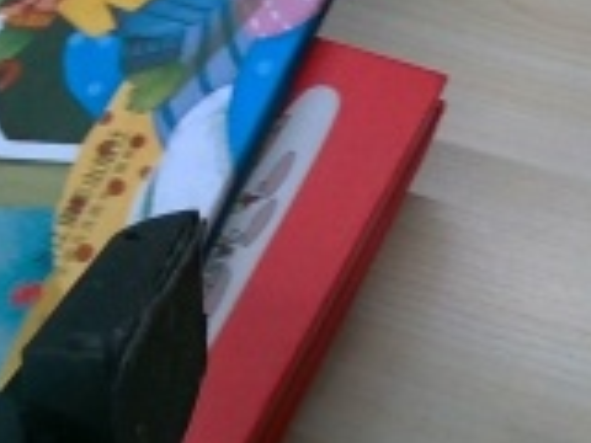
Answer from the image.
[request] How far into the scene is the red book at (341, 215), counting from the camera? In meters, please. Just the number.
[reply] 0.150
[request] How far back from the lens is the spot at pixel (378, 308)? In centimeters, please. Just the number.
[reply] 17.8
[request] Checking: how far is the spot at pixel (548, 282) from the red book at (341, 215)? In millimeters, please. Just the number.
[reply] 56
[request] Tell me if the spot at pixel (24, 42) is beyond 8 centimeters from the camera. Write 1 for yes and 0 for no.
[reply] 1
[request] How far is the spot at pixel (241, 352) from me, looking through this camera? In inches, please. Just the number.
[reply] 5.5
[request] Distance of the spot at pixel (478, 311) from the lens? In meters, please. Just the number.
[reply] 0.174
